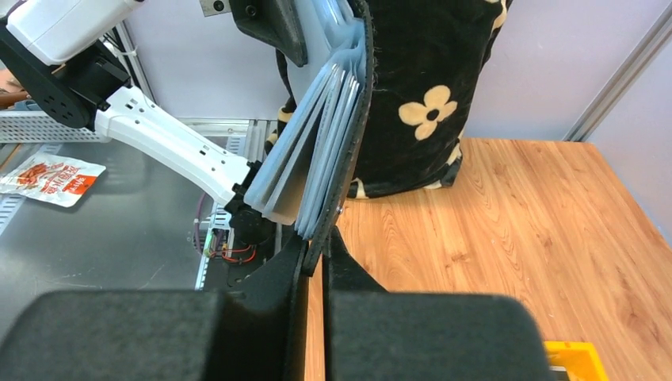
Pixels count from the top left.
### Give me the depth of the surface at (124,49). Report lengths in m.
0.629 meters.

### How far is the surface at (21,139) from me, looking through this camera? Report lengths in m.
0.683 meters.

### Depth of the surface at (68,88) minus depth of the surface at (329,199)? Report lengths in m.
0.284 meters.

